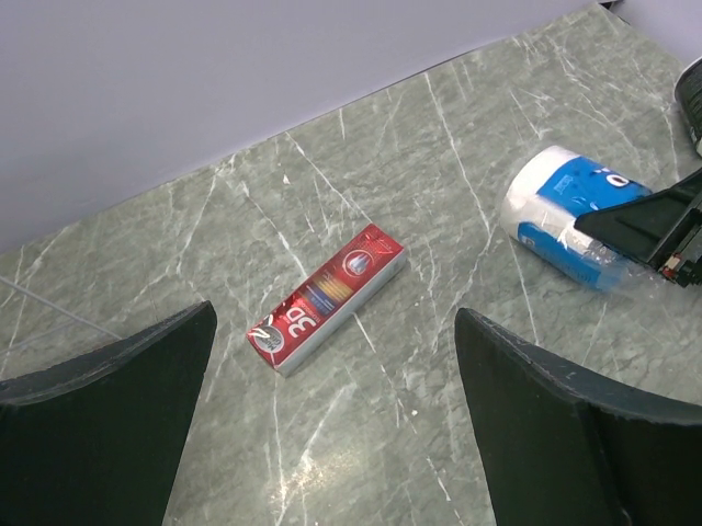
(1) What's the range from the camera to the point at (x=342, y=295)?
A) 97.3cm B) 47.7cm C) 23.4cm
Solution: B) 47.7cm
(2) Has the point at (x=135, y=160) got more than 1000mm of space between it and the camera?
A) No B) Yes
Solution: A) No
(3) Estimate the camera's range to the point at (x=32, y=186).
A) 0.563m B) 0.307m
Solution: A) 0.563m
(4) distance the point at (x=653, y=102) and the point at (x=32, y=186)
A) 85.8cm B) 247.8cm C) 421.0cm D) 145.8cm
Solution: A) 85.8cm
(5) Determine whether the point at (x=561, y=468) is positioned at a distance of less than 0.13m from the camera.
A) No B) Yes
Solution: B) Yes
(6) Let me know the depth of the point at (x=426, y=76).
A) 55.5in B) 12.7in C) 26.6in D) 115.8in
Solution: C) 26.6in
